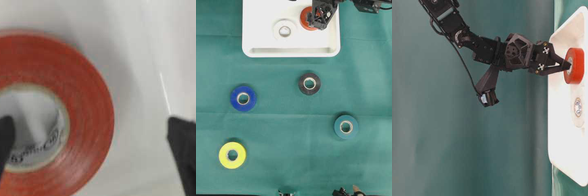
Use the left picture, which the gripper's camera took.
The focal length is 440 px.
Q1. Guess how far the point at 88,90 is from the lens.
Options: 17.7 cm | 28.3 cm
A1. 17.7 cm

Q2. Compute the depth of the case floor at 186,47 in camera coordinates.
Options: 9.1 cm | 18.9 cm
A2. 18.9 cm

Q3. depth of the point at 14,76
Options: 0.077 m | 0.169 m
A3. 0.169 m

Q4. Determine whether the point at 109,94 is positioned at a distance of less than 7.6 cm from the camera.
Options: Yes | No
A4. No

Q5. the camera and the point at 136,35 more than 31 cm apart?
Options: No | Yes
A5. No

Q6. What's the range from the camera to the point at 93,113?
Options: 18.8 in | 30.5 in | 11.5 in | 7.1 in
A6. 7.1 in

